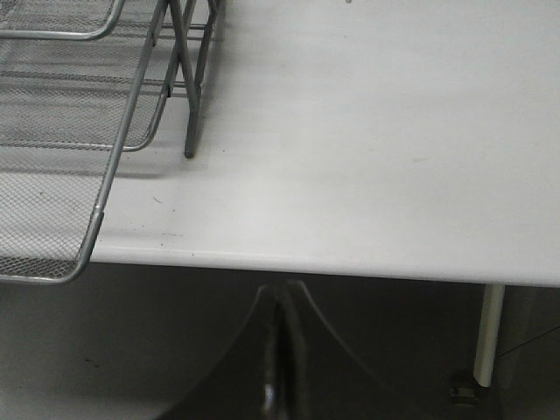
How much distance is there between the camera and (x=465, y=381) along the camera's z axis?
980mm

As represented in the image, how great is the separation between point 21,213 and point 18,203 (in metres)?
0.013

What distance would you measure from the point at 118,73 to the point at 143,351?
0.776 m

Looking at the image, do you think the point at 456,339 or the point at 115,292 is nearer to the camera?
the point at 456,339

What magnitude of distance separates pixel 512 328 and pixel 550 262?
548mm

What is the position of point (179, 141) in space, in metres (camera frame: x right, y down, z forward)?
(-0.106, -0.064, 0.470)

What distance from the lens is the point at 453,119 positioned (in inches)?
18.86

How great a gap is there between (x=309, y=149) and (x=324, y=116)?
0.049 metres

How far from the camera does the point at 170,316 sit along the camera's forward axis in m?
1.105

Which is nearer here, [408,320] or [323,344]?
[323,344]

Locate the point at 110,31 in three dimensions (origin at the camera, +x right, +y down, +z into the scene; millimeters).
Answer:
(-123, -124, 320)

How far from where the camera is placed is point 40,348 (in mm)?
1085

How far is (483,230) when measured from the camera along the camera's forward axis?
40.9 centimetres

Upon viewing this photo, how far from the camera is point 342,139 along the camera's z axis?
0.468m

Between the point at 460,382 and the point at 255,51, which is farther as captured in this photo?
the point at 460,382

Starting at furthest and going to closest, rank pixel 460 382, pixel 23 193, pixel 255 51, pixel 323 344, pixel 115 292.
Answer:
pixel 115 292
pixel 460 382
pixel 255 51
pixel 23 193
pixel 323 344

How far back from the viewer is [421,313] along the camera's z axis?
3.427 ft

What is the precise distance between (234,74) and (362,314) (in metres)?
0.728

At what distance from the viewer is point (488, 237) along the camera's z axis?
405 millimetres

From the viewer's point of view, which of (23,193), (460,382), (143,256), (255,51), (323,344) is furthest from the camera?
(460,382)

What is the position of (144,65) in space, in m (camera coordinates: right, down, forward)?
(-0.108, -0.110, 0.353)

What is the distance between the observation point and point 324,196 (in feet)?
1.417

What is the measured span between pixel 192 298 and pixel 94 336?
0.257 m
